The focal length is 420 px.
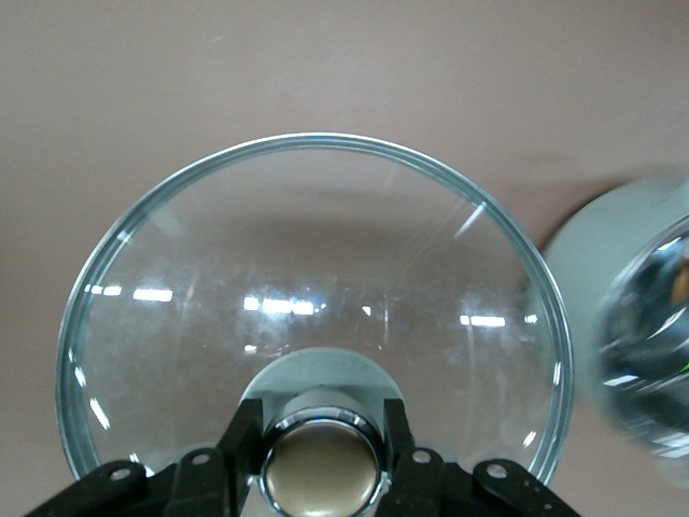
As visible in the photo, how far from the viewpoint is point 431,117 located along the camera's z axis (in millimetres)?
408

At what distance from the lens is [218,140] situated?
1.331ft

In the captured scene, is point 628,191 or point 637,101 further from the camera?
point 637,101

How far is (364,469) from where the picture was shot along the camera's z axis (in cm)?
14.0

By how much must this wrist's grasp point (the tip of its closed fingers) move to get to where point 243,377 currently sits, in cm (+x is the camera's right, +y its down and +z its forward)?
(-8.2, 3.9, 20.5)

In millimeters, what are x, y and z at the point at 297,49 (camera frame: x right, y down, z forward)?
(-47, -200, 387)

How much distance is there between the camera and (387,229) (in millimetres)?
402

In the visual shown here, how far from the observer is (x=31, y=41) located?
0.38 metres

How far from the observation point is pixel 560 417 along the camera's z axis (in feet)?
0.69

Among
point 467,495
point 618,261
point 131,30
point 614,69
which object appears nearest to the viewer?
point 467,495

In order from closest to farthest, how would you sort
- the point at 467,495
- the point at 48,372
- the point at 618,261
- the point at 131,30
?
the point at 467,495 → the point at 618,261 → the point at 131,30 → the point at 48,372

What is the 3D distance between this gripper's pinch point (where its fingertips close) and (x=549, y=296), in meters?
0.12

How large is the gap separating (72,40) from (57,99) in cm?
5.5

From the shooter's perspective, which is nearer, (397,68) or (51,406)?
(397,68)

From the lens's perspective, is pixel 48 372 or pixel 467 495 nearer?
pixel 467 495

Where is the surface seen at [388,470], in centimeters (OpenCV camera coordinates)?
(1.3, 6.9, 13.8)

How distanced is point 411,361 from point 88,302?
311 millimetres

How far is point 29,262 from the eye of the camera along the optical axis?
0.43m

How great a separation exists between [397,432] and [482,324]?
0.32m

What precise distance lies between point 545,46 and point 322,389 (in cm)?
40.2

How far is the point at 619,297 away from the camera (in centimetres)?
32.9

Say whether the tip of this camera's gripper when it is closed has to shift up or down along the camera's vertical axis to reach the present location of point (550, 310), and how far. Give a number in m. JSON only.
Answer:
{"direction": "up", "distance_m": 0.039}

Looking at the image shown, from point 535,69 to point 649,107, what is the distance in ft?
0.41

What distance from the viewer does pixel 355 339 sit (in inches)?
16.22

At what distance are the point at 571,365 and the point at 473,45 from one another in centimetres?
31.8

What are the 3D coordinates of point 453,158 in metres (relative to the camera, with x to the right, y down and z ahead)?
(0.107, -0.105, 0.420)

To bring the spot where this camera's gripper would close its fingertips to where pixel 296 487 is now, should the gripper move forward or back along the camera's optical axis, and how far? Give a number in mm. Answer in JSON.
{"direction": "back", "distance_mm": 26}
